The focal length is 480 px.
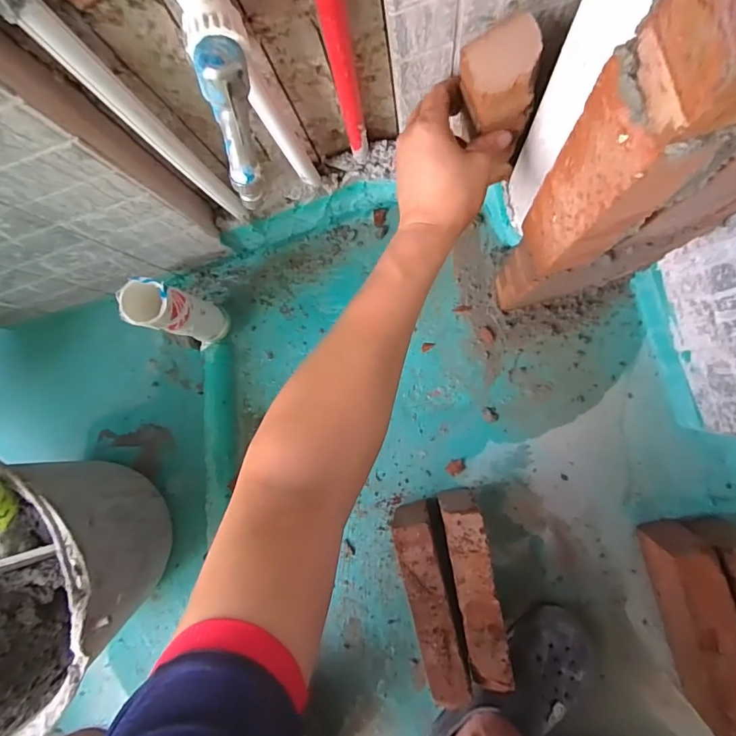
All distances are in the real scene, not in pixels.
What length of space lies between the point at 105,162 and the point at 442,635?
59.0 cm

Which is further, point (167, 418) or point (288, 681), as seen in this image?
point (167, 418)

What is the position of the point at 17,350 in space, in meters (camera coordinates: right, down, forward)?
(-0.543, -0.027, 0.737)

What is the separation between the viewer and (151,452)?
0.725 m

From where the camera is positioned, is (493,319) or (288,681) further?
(493,319)

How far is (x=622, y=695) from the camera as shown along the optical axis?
2.069 feet

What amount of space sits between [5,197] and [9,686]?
550mm

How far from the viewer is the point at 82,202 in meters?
0.444

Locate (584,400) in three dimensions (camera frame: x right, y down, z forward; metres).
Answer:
(0.291, 0.044, 0.641)

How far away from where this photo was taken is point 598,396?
25.10 inches

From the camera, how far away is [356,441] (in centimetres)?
33.0

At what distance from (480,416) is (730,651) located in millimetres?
365

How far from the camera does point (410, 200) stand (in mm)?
392

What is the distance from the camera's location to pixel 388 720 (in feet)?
2.171

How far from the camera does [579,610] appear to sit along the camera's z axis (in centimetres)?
64.1

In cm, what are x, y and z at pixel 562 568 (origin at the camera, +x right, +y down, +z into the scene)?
(26.3, 27.0, 64.2)

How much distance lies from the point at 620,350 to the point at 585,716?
1.614ft

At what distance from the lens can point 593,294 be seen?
63.7 cm

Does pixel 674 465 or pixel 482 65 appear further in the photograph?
pixel 674 465

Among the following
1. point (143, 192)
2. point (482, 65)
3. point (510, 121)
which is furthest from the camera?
point (143, 192)

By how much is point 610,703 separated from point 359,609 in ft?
1.155

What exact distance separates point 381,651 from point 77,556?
1.369 ft

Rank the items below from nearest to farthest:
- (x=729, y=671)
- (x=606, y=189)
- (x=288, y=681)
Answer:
1. (x=288, y=681)
2. (x=606, y=189)
3. (x=729, y=671)
